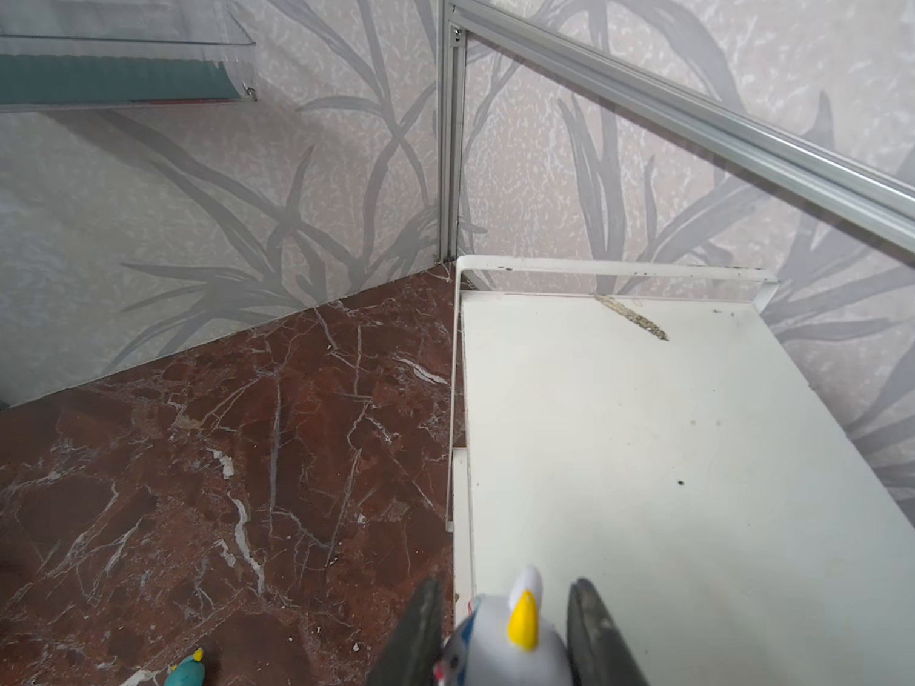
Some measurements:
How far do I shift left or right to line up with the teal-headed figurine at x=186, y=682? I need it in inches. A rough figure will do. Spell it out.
eleven inches to the left

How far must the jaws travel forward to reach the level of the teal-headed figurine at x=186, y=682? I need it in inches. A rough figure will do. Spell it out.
six inches

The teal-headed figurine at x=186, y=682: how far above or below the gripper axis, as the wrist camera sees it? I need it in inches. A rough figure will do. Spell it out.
twelve inches down

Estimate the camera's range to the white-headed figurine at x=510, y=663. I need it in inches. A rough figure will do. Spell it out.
three inches

